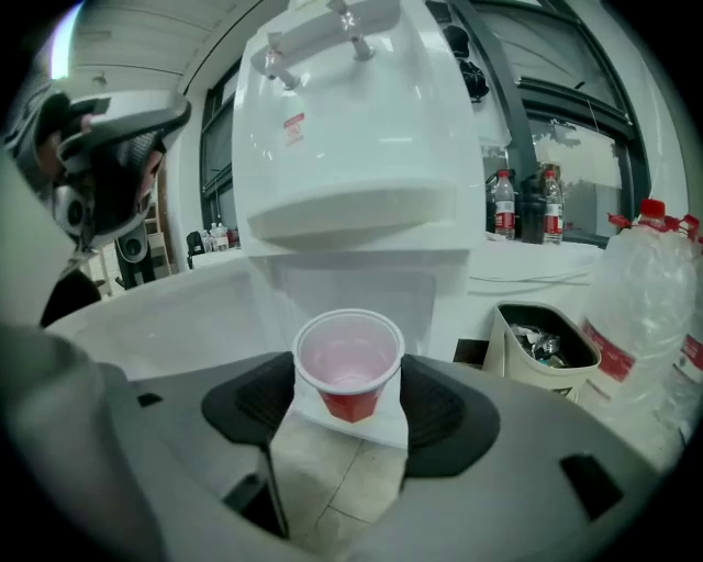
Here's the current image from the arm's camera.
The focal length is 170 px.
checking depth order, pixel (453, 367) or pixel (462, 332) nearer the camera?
pixel (453, 367)

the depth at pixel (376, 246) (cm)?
14.3

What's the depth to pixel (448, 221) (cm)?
12.1

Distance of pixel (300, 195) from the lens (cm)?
12.7

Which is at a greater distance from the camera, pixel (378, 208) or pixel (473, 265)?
pixel (473, 265)

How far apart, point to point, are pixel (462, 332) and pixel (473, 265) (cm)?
20.1

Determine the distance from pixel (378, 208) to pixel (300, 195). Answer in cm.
6.5

